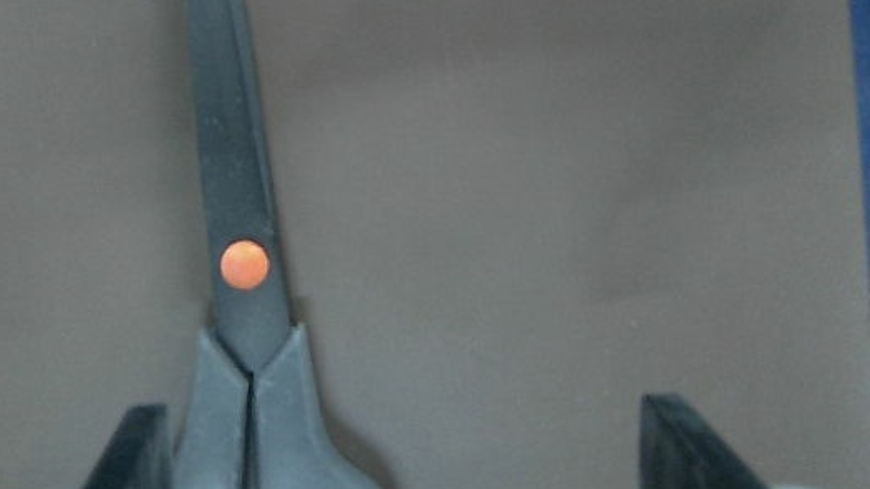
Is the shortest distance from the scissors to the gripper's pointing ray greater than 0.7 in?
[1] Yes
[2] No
[1]

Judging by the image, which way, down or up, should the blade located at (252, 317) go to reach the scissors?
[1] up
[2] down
[2]

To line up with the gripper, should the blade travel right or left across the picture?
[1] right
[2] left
[1]

